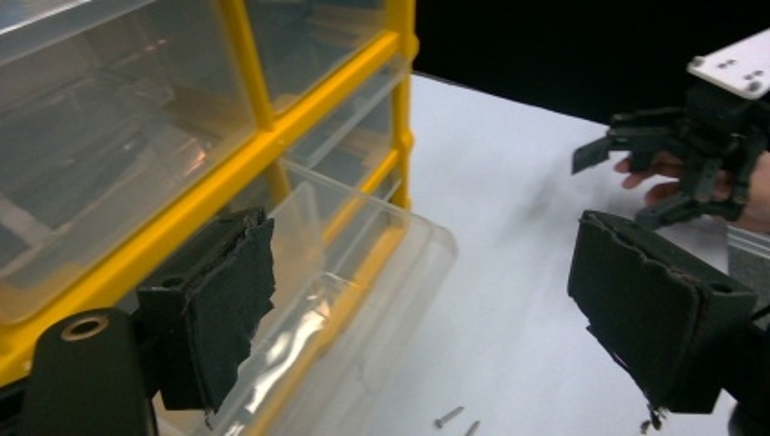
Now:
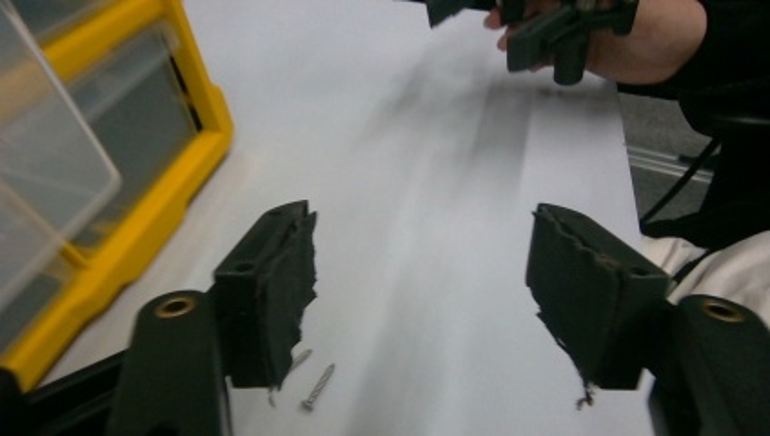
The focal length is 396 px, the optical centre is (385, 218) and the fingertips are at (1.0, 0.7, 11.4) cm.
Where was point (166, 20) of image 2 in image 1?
[398, 167]
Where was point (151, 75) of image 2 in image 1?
[373, 200]
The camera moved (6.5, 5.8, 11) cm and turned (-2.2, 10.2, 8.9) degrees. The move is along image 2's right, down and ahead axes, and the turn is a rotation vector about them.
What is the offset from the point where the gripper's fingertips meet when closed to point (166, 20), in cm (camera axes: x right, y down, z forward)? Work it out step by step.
In image 1: (398, 167)
Lens distortion: small
Corrected for the turn = (398, 167) rotated by (2.2, -10.2, -8.9) degrees = (318, 155)
Shift in x = 318 − 166 = 152 px
Pixels from centre = 318 − 385 = -67 px
Depth = (focal length × move right − pixels from centre × move ahead) / shift = (396 × 6.5 − (-67) × 11) / 152 = (2574 − (-737)) / 152 = 3311 / 152 = 21.8 cm
Right of the camera ≈ -12.2 cm
Down from the camera ≈ -11.0 cm
Offset = (right, down, depth) − fingertips = (-12.2, -11.0, 21.8) − (1.0, 0.7, 11.4) = (-13.2, -11.7, 10.4) cm
Between the fingers? no
